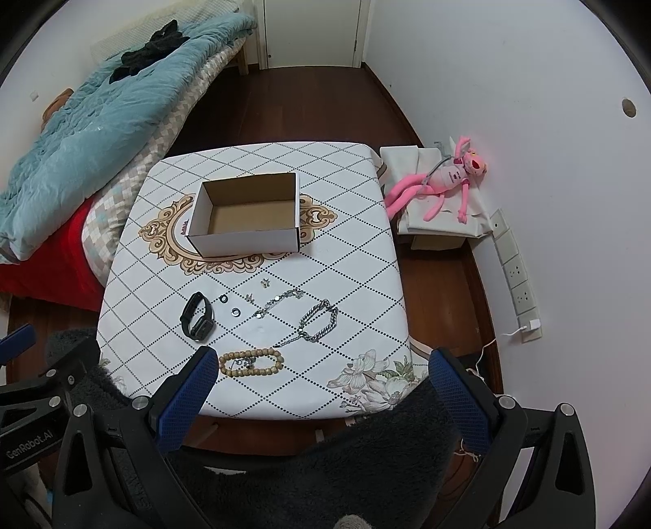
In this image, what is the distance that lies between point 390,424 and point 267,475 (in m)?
0.185

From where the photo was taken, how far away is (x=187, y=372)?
83 mm

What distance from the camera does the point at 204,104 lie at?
1.337m

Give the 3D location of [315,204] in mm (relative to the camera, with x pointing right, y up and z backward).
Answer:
(-16, 134, -451)

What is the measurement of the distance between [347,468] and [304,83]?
2.106m

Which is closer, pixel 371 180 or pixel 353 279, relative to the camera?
pixel 353 279

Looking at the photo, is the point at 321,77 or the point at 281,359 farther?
the point at 321,77

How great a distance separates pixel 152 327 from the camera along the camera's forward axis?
341mm

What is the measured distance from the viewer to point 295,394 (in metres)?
0.322

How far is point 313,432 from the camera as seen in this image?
64.6 cm

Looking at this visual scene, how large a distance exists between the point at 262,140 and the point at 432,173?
2.873ft

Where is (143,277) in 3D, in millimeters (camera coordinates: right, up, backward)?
(-329, -2, -374)

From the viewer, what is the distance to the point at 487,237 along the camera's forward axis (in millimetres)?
738

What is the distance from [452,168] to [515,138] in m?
0.270

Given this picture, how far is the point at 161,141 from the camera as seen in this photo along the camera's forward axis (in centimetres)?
55.6

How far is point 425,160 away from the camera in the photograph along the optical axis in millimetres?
842

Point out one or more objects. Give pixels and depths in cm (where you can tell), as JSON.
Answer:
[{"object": "thin silver chain", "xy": [276, 301]}, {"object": "thick silver chain bracelet", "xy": [319, 319]}, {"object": "pink plush toy", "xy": [443, 183], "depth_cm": 76.6}, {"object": "empty open cardboard box", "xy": [248, 215], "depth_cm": 43.1}, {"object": "black wristband", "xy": [197, 315], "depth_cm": 35.7}, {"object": "wooden bead bracelet", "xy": [252, 362]}]

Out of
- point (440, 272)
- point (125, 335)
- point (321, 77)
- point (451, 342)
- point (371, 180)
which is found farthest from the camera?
point (321, 77)
